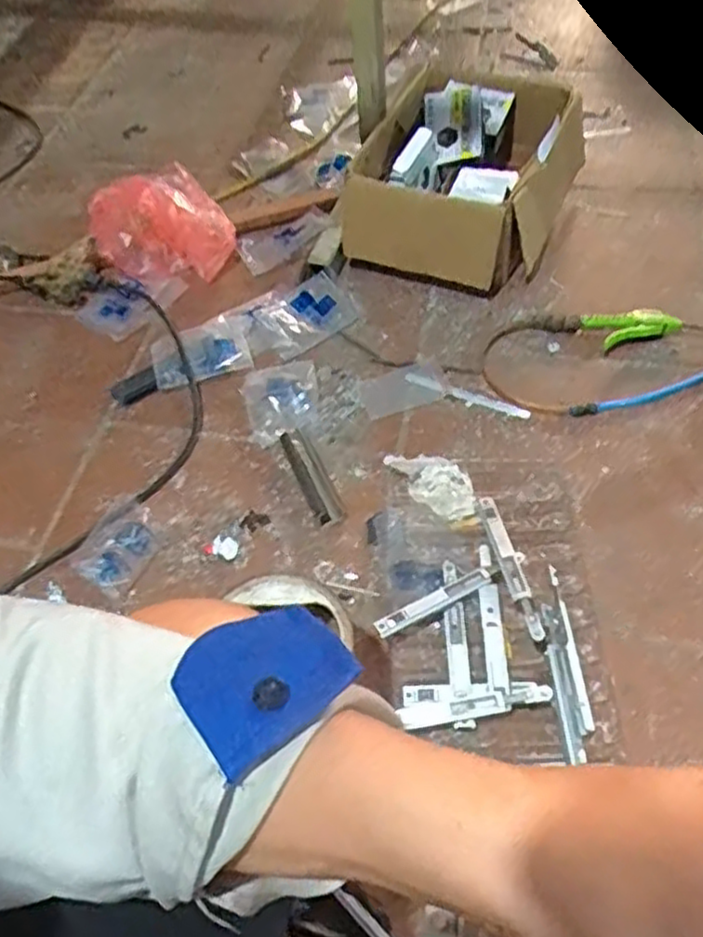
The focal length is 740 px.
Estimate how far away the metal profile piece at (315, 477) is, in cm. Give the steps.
Opposite edges: (289, 432), (334, 523)
Physical span: about 12.7 cm
Span in pixels = sqrt((334 - 289)^2 + (523 - 432)^2) = 102 px
Depth = focal length * physical span / span in pixels = 740 * 12.7 / 102 = 92.1 cm
